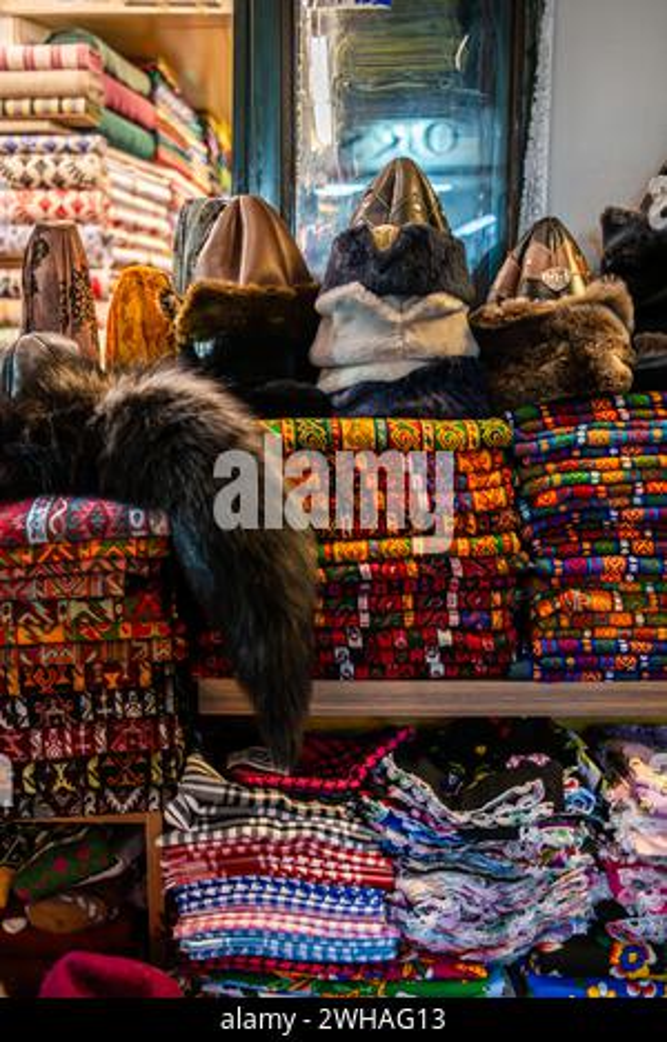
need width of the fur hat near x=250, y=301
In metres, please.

0.22 m

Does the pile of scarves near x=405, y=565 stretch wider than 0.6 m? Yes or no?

No

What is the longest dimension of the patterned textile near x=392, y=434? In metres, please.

0.37 m

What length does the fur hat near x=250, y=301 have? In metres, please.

0.32 m

